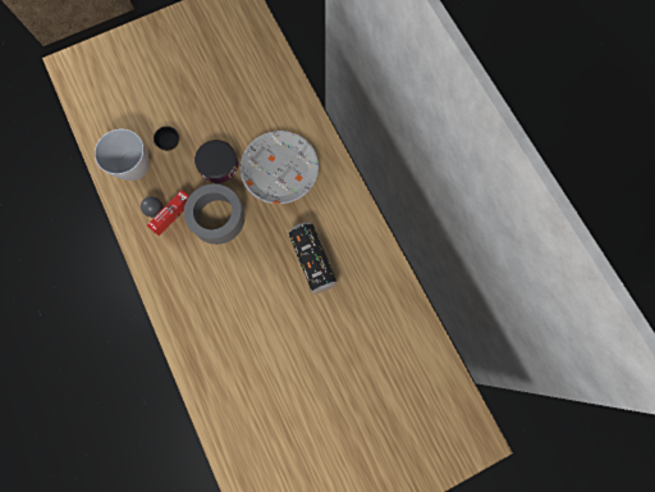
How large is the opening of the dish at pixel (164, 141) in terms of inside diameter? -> Approx. 48 mm
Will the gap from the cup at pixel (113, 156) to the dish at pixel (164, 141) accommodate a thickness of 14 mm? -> Yes
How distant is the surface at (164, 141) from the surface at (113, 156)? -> Approx. 107 mm
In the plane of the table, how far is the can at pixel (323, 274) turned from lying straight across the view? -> Approx. 68 deg
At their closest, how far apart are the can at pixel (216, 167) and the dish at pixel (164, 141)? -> Approx. 51 mm
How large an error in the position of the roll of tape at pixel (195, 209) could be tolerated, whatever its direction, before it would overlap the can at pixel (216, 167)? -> Approx. 18 mm
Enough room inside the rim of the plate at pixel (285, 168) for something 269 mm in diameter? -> No
